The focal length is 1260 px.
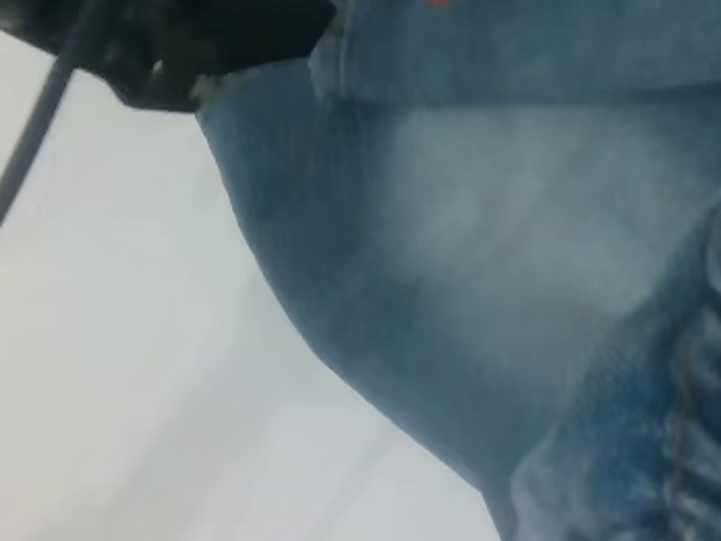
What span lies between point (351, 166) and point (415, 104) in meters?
0.038

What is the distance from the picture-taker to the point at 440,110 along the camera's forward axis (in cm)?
46.2

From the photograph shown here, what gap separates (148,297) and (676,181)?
295 millimetres

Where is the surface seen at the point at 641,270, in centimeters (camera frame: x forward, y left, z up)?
(38.4, -8.6, 0.0)

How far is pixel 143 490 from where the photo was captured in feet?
1.837

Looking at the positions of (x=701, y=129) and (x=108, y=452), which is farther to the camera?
(x=108, y=452)

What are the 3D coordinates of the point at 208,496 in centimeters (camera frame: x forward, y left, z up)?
(52.4, 6.1, -9.1)

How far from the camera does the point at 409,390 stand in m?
0.445

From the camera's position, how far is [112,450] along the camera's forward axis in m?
0.587

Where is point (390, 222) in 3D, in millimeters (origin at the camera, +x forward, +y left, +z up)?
(468, -11, 18)

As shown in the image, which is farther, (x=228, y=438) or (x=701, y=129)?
(x=228, y=438)

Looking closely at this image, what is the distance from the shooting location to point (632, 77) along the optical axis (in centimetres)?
39.9

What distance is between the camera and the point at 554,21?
0.426 m

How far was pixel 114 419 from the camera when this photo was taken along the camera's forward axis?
593mm

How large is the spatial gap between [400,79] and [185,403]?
17.7 centimetres

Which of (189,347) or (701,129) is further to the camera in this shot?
(189,347)

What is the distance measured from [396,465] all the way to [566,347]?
0.086m

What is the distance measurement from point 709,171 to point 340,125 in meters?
0.169

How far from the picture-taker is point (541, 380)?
0.401m

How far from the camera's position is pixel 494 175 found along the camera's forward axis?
43.6 centimetres

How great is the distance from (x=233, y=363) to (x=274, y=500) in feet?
0.229
